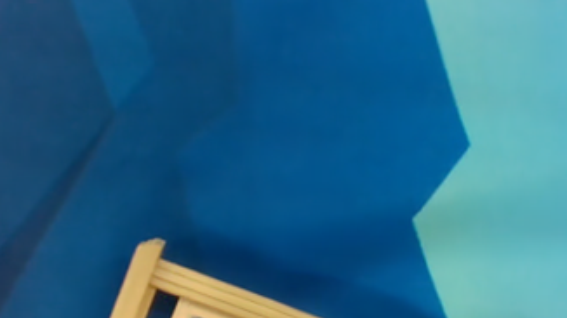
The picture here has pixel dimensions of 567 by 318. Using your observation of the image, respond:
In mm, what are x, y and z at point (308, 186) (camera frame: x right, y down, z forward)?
(9, 10, 274)

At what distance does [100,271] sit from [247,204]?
0.189ft

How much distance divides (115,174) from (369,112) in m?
0.09

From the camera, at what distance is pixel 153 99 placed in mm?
271

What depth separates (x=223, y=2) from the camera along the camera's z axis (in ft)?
0.88

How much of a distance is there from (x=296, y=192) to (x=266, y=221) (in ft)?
0.05

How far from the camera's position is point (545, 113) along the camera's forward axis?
10.75 inches

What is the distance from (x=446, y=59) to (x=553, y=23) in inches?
1.50

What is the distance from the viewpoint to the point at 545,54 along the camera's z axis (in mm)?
271

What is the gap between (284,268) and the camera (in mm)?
277

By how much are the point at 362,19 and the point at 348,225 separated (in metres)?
0.07

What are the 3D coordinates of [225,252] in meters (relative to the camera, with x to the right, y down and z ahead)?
(-0.021, 0.033, 0.276)

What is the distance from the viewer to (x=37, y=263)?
275 mm

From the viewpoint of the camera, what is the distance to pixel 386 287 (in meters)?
0.28

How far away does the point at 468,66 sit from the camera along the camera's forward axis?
27.1 centimetres

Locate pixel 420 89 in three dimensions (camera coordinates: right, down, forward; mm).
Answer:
(47, -24, 272)

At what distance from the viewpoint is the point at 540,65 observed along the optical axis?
0.27m

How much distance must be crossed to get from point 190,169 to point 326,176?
0.05 meters
